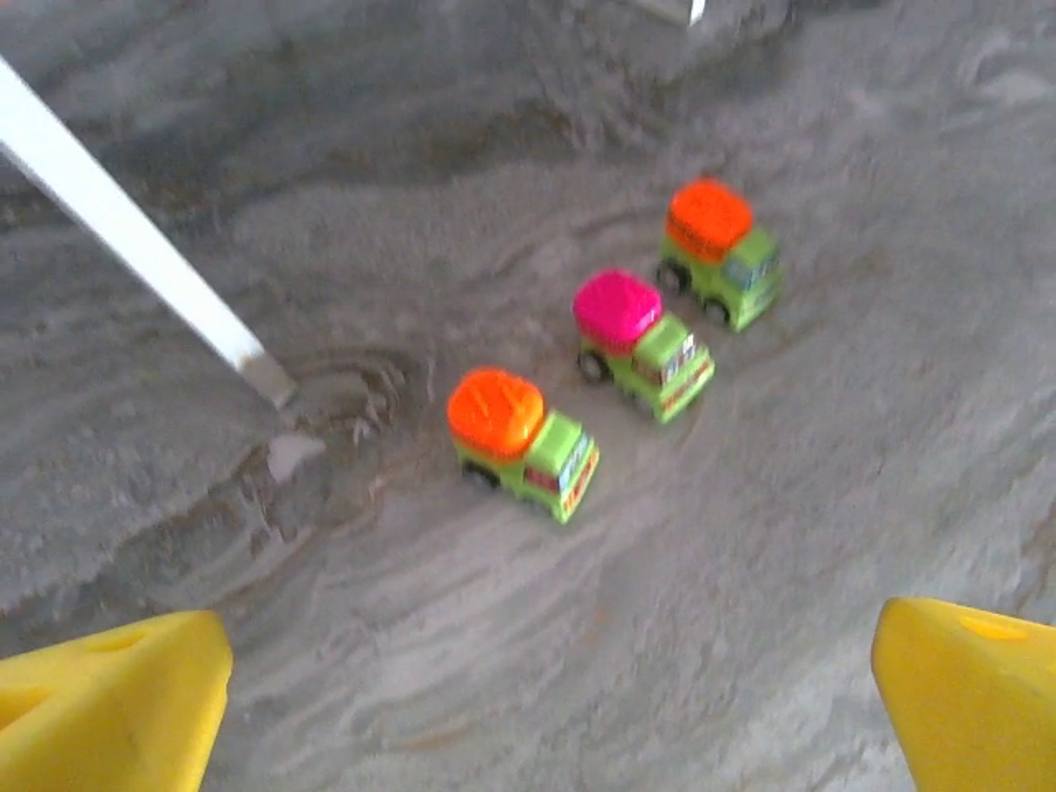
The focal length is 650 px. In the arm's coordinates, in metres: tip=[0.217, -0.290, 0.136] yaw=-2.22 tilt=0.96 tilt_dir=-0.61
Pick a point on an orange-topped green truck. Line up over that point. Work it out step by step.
Orange-topped green truck: pixel (720, 256)
Where the gripper would land: (566, 703)
Error right in the picture ≈ 0.060 m
Error up in the picture ≈ 0.146 m
Picture right, in the arm's axes = (cos(yaw), sin(yaw)) = (cos(-2.22), sin(-2.22)) = (-0.605, -0.797)
Picture up, in the arm's axes = (-sin(yaw), cos(yaw)) = (0.797, -0.605)
Move = error right · picture right + error up · picture up = 0.060 · (-0.605, -0.797) + 0.146 · (0.797, -0.605) = (0.080, -0.136) m
Goal = tip + move = (0.217, -0.290) + (0.080, -0.136) = (0.297, -0.426) m
Length of the move = √(0.080² + (-0.136)²) = 0.158 m
Lined up already (within 0.02 m)? 0.158 ≥ 0.02, so no
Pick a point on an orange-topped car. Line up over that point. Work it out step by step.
Orange-topped car: pixel (515, 444)
Where the gripper would land: (566, 703)
Error right in the picture ≈ -0.013 m
Error up in the picture ≈ 0.072 m
Picture right, in the arm's axes = (cos(yaw), sin(yaw)) = (cos(-2.22), sin(-2.22)) = (-0.605, -0.797)
Picture up, in the arm's axes = (-sin(yaw), cos(yaw)) = (0.797, -0.605)
Move = error right · picture right + error up · picture up = -0.013 · (-0.605, -0.797) + 0.072 · (0.797, -0.605) = (0.065, -0.033) m
Goal = tip + move = (0.217, -0.290) + (0.065, -0.033) = (0.282, -0.323) m
Length of the move = √(0.065² + (-0.033)²) = 0.073 m
Lined up already (within 0.02 m)? 0.073 ≥ 0.02, so no
